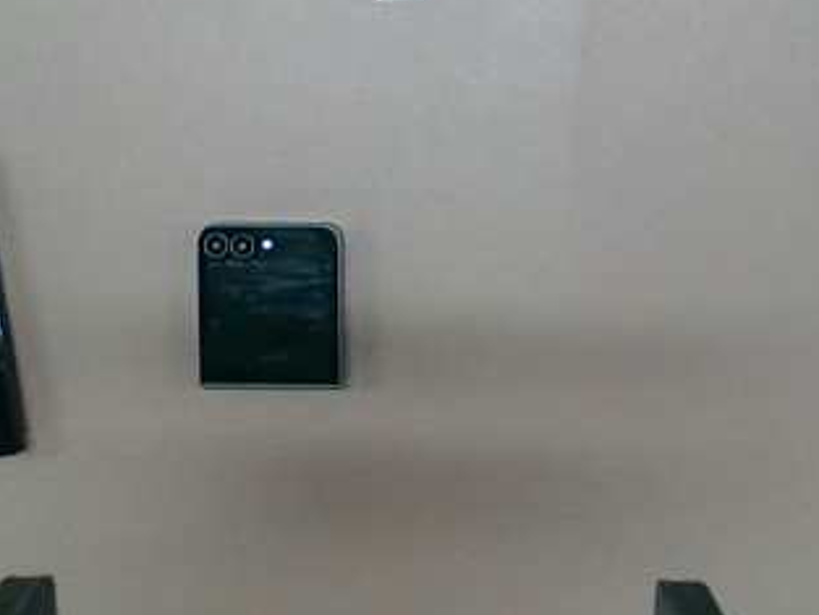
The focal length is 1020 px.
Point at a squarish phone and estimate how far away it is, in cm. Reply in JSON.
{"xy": [270, 307], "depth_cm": 51.3}
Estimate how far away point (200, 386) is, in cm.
52.1
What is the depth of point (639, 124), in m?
0.505
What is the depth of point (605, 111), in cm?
50.5
